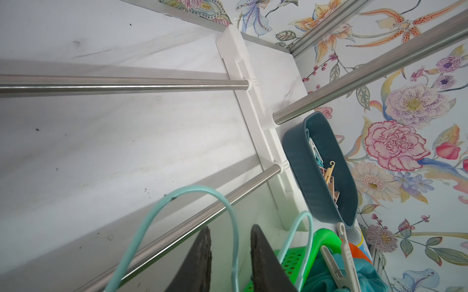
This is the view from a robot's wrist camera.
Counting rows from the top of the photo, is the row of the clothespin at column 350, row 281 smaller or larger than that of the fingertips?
larger

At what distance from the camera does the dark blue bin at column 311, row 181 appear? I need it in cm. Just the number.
35.2

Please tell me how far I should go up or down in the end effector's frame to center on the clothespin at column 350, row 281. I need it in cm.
down: 10.6

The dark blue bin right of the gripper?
yep

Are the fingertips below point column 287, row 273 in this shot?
nope

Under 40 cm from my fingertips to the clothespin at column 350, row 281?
yep

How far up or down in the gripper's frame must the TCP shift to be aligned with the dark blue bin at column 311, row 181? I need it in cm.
down: 14.2

